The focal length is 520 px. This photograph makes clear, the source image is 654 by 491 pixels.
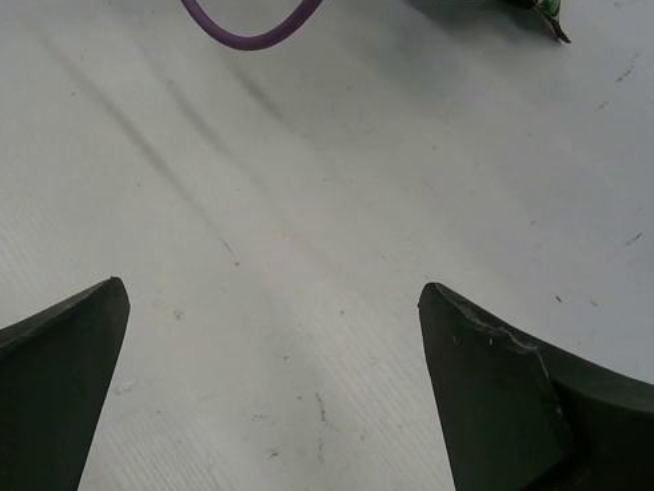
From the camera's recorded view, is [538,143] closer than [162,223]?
No

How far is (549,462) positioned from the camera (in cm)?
8.0

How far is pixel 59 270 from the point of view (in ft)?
1.063

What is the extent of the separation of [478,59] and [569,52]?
70mm

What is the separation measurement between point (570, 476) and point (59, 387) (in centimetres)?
9.5

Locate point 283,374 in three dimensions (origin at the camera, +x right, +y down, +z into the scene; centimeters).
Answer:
(-2.6, 7.6, 30.8)

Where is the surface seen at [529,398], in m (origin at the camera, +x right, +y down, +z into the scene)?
(0.032, 0.025, 0.086)

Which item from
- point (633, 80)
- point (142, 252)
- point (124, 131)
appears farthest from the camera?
point (633, 80)

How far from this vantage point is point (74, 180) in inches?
13.65

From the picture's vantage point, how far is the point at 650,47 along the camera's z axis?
1.342 feet

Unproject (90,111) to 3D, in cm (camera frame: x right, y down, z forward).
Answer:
(-17.3, -9.8, 36.8)

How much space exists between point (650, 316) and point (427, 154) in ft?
0.562

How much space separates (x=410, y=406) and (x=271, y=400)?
0.080 metres

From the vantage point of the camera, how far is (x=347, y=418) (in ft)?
0.989

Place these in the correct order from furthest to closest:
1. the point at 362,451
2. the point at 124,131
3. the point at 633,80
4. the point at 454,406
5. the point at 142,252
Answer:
the point at 633,80, the point at 124,131, the point at 142,252, the point at 362,451, the point at 454,406

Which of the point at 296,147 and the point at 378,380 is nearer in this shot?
the point at 378,380

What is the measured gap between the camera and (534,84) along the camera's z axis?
39.2 centimetres

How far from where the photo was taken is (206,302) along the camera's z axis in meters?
0.322

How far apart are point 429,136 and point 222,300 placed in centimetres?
18.3

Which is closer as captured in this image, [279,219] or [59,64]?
[279,219]

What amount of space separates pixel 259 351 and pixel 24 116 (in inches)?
9.60

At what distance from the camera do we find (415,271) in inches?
13.19

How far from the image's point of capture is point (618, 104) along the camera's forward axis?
1.274ft
